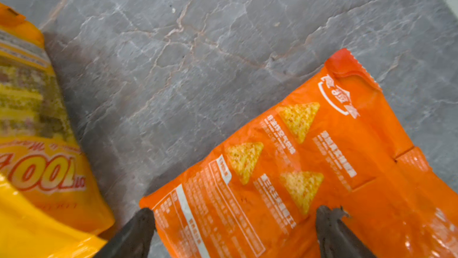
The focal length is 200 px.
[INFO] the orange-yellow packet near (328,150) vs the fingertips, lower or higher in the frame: higher
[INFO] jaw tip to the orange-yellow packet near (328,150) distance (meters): 0.056
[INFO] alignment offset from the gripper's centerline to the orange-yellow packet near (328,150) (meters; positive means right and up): [0.046, 0.027]
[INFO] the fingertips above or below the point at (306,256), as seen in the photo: above
